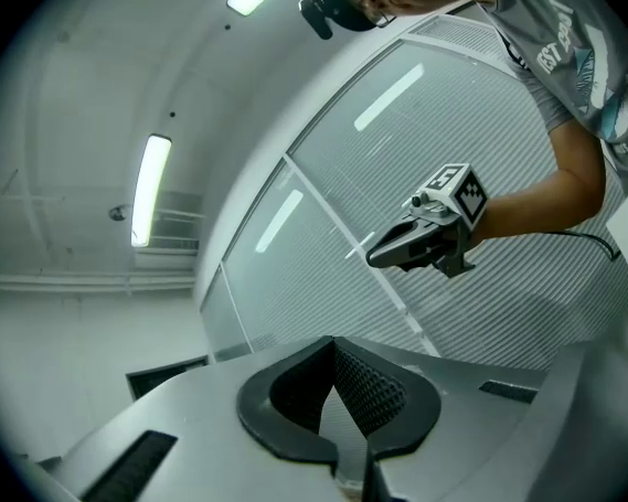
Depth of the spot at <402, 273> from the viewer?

approximately 63.8 cm

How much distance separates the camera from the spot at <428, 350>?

approximately 53.2 cm

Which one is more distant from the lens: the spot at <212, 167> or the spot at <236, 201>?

the spot at <212, 167>

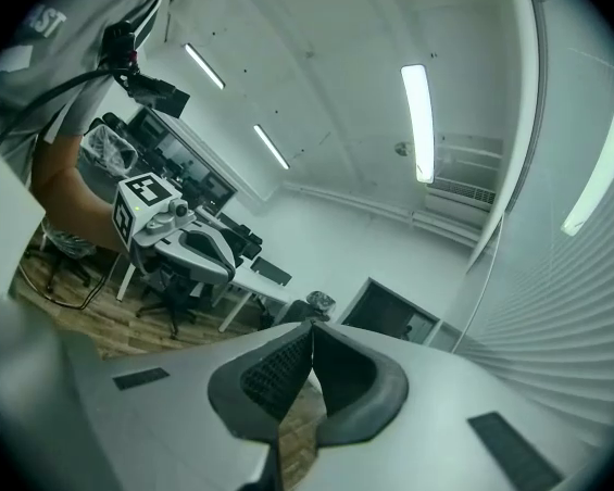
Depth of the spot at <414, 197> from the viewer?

approximately 259.0 cm

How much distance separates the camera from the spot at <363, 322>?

approximately 247.6 cm

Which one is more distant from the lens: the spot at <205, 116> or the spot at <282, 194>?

the spot at <282, 194>

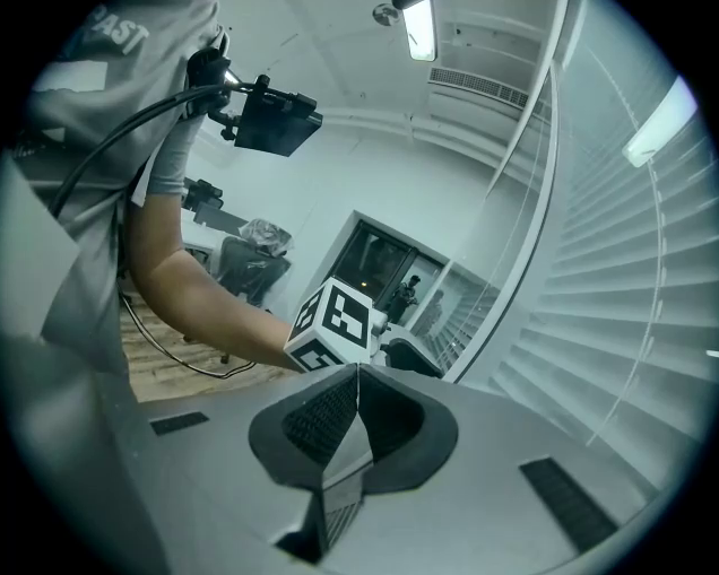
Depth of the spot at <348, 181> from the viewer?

approximately 200.2 cm

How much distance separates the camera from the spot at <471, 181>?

approximately 148.5 cm

